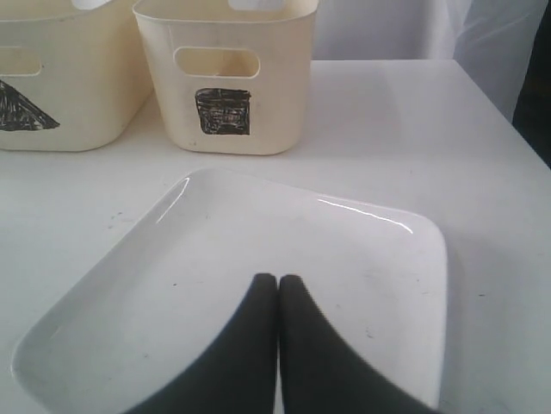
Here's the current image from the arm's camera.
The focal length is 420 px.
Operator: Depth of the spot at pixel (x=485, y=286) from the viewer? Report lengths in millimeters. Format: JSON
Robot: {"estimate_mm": 324}
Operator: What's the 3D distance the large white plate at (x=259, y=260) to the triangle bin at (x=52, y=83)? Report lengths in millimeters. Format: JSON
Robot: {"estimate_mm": 267}
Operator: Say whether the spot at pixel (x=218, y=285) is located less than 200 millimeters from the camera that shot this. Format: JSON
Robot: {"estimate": false}
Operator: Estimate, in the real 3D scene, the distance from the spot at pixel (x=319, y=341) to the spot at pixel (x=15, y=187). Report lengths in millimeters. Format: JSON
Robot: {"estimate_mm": 442}
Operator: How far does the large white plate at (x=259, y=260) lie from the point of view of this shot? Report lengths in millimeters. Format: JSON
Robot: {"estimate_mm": 344}
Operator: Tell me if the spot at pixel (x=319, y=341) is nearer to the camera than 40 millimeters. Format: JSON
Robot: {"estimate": false}
